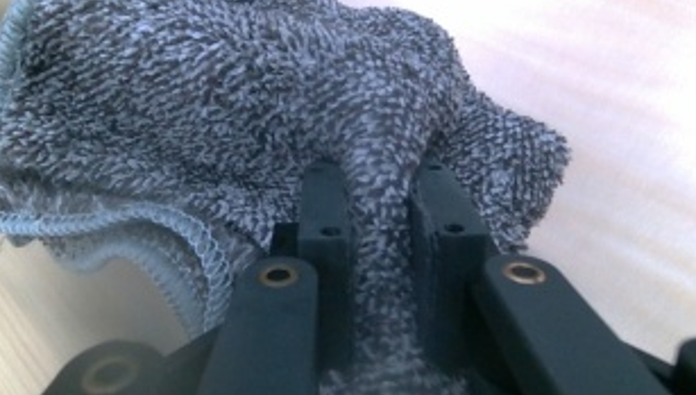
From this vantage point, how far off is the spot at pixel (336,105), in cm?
Its depth is about 9.3 centimetres.
